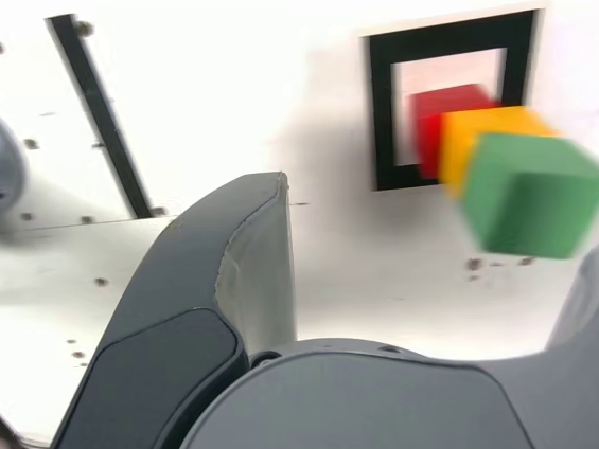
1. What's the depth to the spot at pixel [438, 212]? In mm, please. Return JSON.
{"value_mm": 310}
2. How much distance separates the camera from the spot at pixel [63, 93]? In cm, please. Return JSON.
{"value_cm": 27}
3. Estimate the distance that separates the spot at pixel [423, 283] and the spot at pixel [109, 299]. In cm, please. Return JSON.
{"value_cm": 28}
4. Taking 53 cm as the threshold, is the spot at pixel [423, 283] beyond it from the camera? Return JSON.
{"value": false}
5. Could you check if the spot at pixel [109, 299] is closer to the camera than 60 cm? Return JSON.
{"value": true}
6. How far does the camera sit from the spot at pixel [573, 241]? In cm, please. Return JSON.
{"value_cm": 17}
